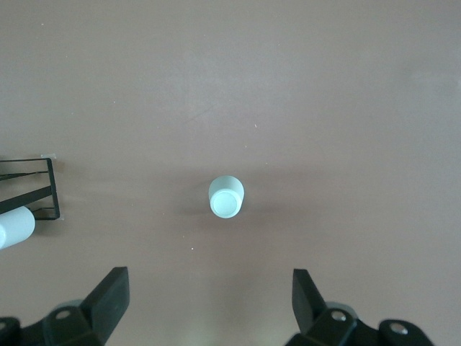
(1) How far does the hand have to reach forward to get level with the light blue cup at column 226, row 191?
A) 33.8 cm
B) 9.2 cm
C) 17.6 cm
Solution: A
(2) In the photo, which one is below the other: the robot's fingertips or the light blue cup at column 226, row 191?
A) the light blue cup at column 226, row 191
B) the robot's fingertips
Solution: B
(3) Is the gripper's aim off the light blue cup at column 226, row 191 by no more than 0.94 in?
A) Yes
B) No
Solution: A
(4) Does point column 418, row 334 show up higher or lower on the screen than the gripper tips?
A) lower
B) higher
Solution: A
